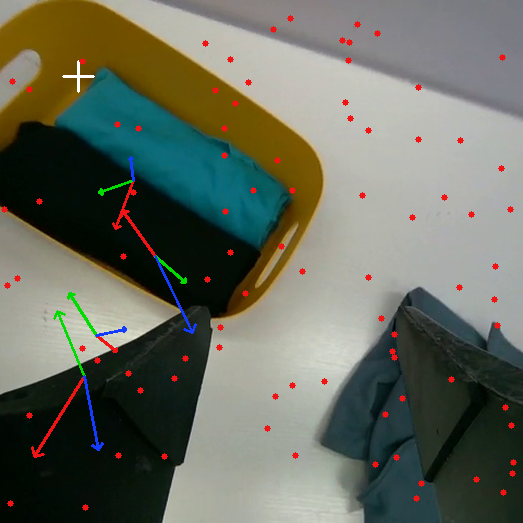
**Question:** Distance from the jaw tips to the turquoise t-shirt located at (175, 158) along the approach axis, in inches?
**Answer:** 11.3

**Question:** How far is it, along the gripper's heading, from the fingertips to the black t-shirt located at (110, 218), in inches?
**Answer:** 8.3

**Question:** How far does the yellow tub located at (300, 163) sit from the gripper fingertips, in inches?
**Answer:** 12.4

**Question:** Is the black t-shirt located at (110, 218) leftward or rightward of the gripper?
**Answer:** left

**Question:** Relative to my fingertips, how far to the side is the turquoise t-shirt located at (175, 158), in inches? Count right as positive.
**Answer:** -5.6

